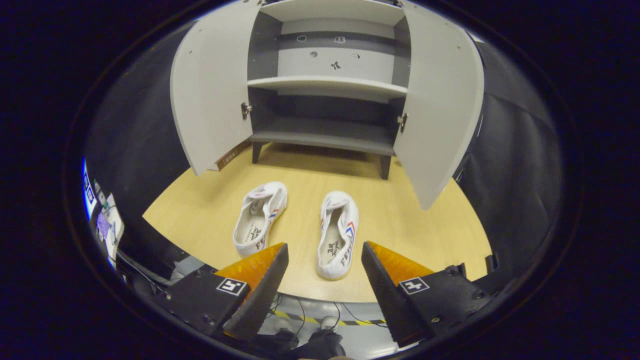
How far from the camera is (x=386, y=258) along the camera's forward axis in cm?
10.9

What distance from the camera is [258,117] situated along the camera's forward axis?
47.8 centimetres

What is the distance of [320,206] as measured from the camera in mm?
432

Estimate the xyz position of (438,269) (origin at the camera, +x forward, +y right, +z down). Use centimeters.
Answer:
(24.9, 27.6, 22.9)

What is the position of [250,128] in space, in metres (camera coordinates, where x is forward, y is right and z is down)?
(0.448, -0.227, -0.200)

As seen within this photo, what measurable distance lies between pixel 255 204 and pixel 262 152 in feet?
1.28

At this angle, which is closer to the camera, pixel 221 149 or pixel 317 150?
pixel 221 149

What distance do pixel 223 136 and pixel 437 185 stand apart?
490 millimetres

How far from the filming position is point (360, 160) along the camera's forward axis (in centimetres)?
62.6

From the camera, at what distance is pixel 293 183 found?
1.656ft

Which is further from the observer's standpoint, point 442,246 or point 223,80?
point 442,246

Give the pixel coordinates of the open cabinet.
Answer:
(325, 85)

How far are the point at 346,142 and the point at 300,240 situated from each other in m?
0.33

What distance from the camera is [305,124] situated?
0.57m

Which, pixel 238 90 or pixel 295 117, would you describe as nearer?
pixel 238 90

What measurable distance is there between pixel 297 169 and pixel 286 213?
222mm

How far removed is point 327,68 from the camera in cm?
49.6

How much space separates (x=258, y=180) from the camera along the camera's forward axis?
0.51 meters
